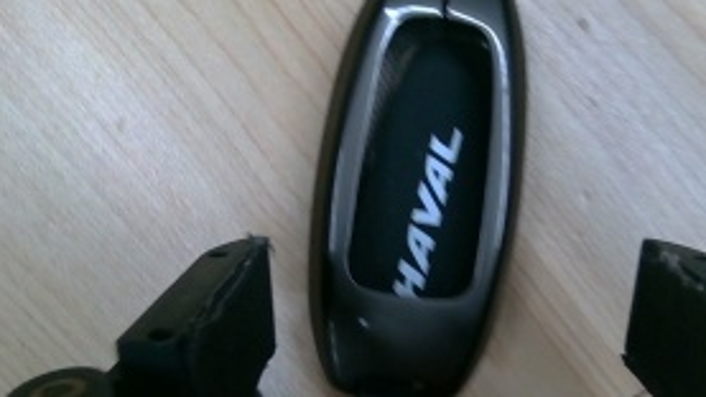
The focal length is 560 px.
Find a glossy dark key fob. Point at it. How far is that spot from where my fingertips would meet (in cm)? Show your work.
Where the fingertips would meet: pixel (450, 286), depth ≈ 11.2 cm
Glossy dark key fob: pixel (424, 128), depth ≈ 11.1 cm
Ahead = object depth - fingertip depth = 11.1 - 11.2 = -0.1 cm
Right of the fingertips ≈ -0.5 cm
Down from the fingertips ≈ -3.2 cm
Total distance = √(ahead² + right² + down²) = √((-0.1)² + (-0.5)² + (-3.2)²) = 3.2 cm
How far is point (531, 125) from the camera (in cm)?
12.5
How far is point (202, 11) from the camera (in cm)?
11.8
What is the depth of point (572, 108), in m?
0.125
